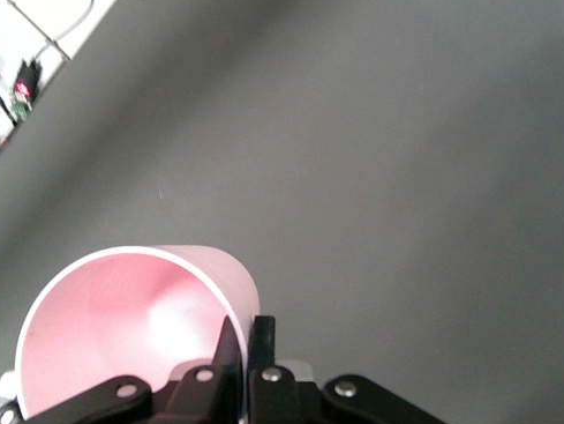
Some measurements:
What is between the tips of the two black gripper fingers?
The side of the pink cup
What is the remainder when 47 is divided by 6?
The remainder is 5.
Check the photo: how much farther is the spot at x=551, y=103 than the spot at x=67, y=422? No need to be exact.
Around 48 centimetres, I think.
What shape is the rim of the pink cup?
The rim is round.
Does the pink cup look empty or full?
The pink cup looks empty.
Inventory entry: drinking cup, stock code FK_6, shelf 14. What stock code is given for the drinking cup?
FK_6
